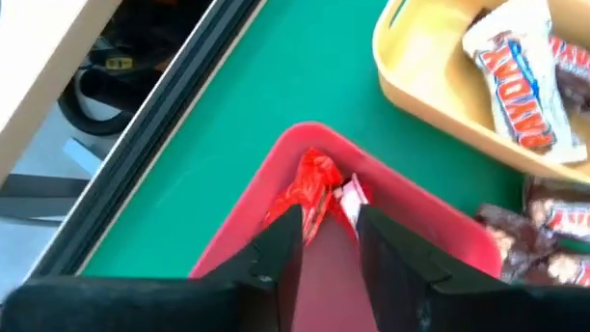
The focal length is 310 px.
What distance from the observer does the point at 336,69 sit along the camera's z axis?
239 millimetres

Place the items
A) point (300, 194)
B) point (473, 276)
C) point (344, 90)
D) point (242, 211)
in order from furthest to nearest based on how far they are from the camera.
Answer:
point (344, 90), point (300, 194), point (242, 211), point (473, 276)

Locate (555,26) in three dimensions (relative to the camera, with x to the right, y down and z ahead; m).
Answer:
(0.166, -0.089, 0.197)

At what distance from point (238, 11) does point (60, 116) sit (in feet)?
4.180

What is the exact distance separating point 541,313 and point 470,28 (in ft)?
0.706

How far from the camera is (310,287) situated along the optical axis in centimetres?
22.3

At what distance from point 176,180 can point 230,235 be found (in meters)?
0.093

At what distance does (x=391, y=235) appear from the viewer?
8.0 centimetres

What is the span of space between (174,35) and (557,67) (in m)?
0.654

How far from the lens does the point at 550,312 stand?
34mm

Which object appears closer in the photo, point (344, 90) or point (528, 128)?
point (528, 128)

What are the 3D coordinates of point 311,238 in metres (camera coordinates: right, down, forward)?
(0.011, 0.049, 0.208)

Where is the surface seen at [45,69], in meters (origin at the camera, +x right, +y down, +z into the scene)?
(-0.208, -0.080, 0.259)

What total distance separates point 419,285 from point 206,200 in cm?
20.6

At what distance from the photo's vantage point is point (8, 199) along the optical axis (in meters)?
0.606

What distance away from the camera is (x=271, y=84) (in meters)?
0.246

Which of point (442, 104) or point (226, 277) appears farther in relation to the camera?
point (442, 104)

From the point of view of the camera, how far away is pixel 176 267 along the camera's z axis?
24.3cm

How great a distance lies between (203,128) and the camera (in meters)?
0.252

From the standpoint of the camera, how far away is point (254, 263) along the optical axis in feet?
0.215

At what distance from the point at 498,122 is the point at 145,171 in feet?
0.858

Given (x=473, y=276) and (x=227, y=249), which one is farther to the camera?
(x=227, y=249)

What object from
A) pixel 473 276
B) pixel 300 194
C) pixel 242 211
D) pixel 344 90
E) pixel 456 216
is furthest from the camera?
pixel 344 90
